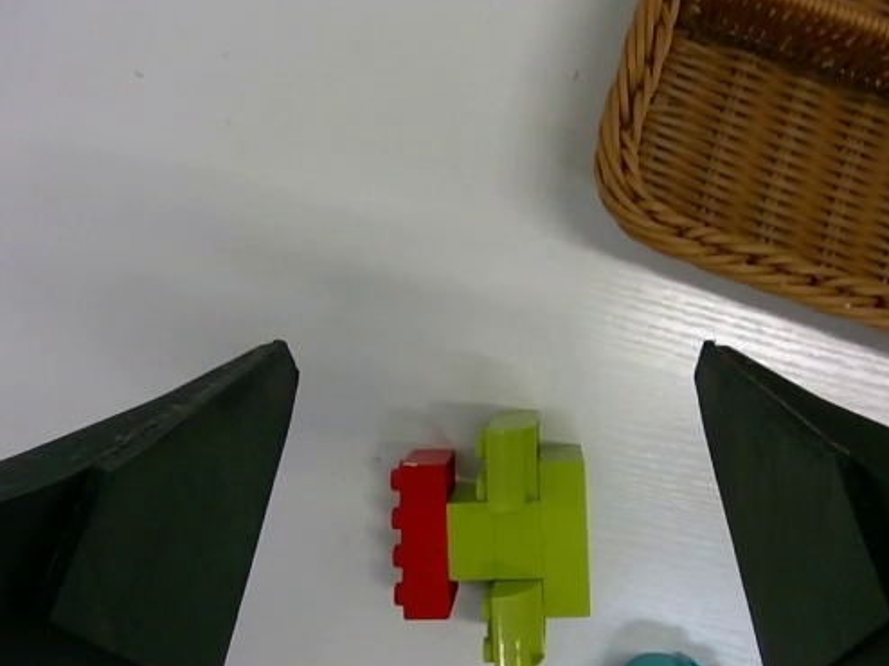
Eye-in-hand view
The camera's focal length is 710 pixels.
[request] fingertips to the red lego near <423, 476> under 100 mm?
[reply] No
